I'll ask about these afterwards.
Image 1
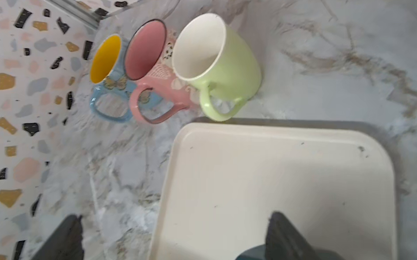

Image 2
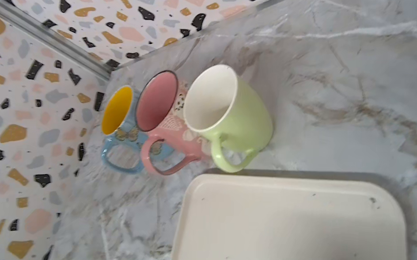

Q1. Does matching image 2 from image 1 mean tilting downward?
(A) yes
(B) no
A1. B

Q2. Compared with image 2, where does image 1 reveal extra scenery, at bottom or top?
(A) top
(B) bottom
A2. B

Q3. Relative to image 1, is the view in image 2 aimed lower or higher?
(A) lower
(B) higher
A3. B

